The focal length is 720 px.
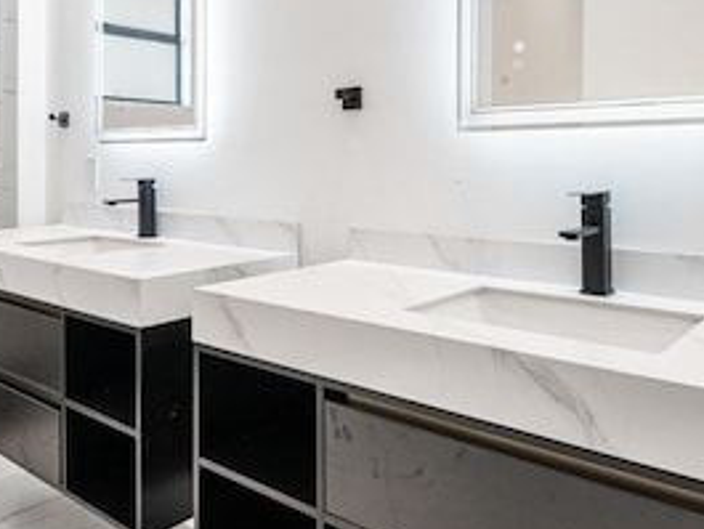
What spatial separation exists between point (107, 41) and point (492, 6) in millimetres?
1606

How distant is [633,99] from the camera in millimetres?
1433

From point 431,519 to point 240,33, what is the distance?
149 cm

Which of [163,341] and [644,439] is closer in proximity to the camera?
[644,439]

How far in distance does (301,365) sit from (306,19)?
3.40 ft

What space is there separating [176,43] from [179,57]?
0.05m

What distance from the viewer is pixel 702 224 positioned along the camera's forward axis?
4.51ft

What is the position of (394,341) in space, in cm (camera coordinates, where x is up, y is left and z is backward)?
(-12, -7, -120)

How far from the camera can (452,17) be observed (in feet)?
5.40

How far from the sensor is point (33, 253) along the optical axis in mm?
2111

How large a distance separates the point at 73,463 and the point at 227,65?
120cm

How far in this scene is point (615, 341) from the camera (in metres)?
1.39

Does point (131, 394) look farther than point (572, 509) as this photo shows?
Yes

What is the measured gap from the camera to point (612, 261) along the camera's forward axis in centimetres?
147

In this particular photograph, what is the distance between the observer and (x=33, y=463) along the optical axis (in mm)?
2091

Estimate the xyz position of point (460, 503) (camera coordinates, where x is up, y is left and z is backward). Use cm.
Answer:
(-35, -17, -118)

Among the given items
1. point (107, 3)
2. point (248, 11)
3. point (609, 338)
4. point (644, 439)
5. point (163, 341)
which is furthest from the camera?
point (107, 3)

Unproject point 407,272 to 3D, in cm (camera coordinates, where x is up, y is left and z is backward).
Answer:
(-1, -13, -174)

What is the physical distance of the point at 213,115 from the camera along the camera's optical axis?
2.22 meters

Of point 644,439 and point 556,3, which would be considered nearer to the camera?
point 644,439

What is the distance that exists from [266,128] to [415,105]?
1.76 ft

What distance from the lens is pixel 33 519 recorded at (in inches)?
95.6

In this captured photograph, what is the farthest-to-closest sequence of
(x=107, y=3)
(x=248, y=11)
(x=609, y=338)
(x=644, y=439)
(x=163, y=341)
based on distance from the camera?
1. (x=107, y=3)
2. (x=248, y=11)
3. (x=163, y=341)
4. (x=609, y=338)
5. (x=644, y=439)
